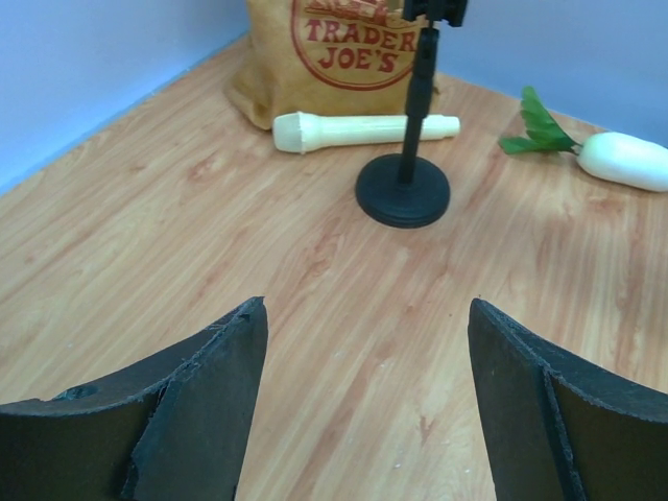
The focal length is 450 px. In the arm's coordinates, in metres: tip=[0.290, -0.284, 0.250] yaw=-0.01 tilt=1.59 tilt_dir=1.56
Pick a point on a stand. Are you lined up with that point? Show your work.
Stand: pixel (401, 190)
Going straight down, the gripper lands at: (357, 485)
Gap right in the picture ≈ 0.041 m
Gap up in the picture ≈ 0.297 m
Picture right, in the arm's axes = (cos(yaw), sin(yaw)) = (cos(-0.01), sin(-0.01)) = (1.000, -0.010)
Picture up, in the arm's axes = (-sin(yaw), cos(yaw)) = (0.010, 1.000)
Move = gap right × picture right + gap up × picture up = 0.041 × (1.000, -0.010) + 0.297 × (0.010, 1.000) = (0.044, 0.297) m
Goal = tip + move = (0.290, -0.284) + (0.044, 0.297) = (0.334, 0.013) m
Distance to move = √(0.044² + 0.297²) = 0.300 m
Lined up (within 0.02 m)? 0.300 ≥ 0.02, so no
